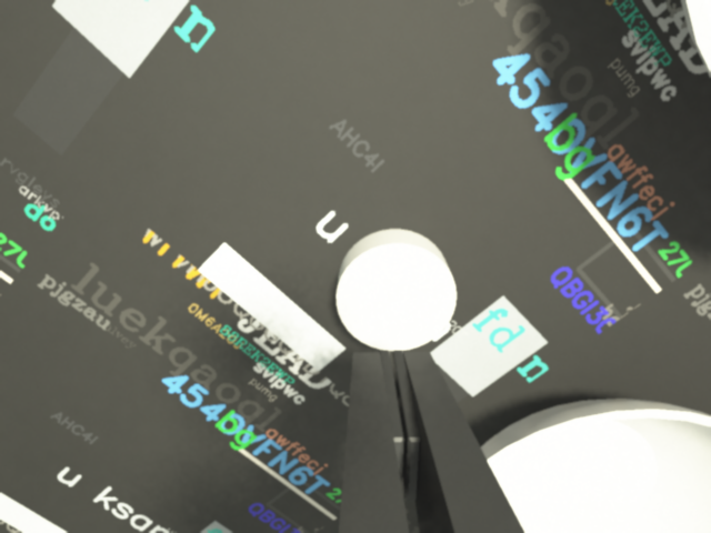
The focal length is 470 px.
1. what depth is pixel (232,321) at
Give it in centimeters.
Roughly 17.5 cm.
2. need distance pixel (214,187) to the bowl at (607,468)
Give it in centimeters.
Roughly 18.9 cm.
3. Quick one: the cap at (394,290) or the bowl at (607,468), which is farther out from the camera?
The bowl.
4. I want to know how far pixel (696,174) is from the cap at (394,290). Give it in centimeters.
Roughly 10.3 cm.
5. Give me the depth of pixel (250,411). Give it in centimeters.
Roughly 19.1 cm.
